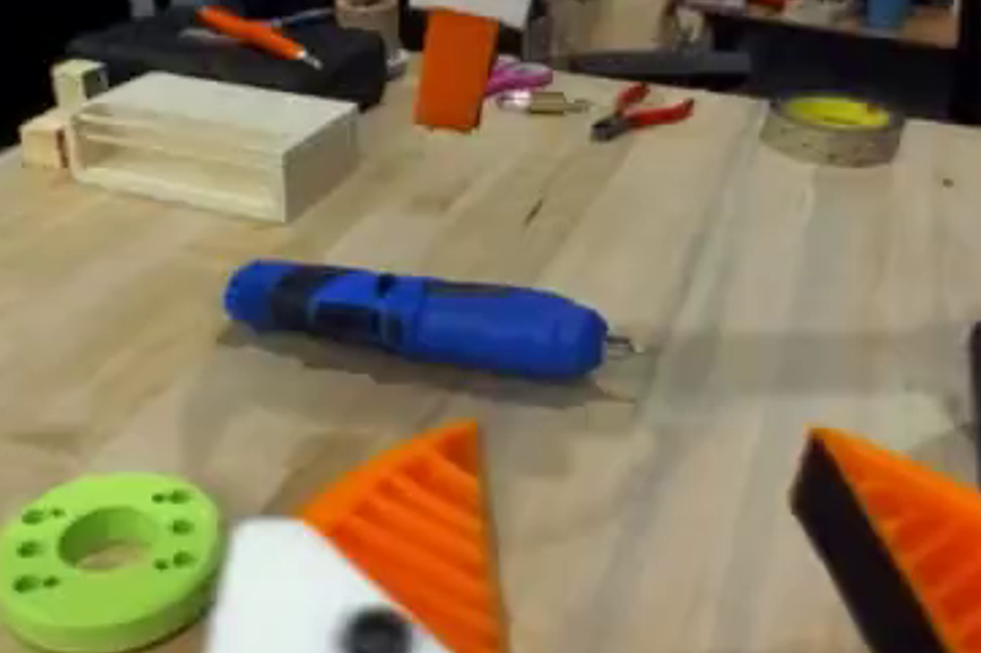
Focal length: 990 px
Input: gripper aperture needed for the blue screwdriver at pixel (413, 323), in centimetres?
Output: 4.5 centimetres
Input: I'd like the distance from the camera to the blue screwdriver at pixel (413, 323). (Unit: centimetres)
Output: 50.6 centimetres
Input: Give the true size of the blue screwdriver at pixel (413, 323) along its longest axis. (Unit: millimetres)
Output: 208 millimetres
